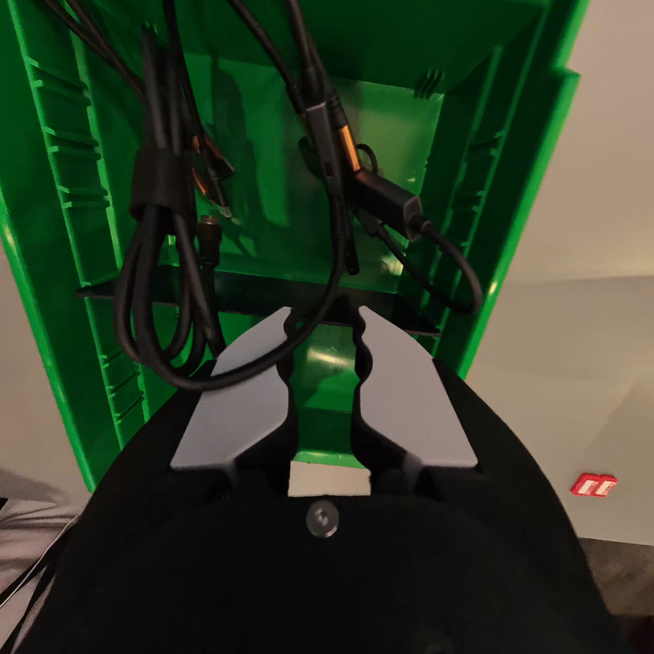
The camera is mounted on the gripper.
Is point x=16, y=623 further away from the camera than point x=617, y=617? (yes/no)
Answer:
No
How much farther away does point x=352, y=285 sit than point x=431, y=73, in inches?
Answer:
Roughly 2.8 inches.
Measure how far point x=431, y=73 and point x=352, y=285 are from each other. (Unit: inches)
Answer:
~5.2 inches
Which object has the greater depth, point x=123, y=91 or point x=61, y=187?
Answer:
I'd go with point x=123, y=91.
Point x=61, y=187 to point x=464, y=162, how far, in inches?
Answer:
Best guess: 7.8 inches.
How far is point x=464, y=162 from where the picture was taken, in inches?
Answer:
5.7 inches from the camera.
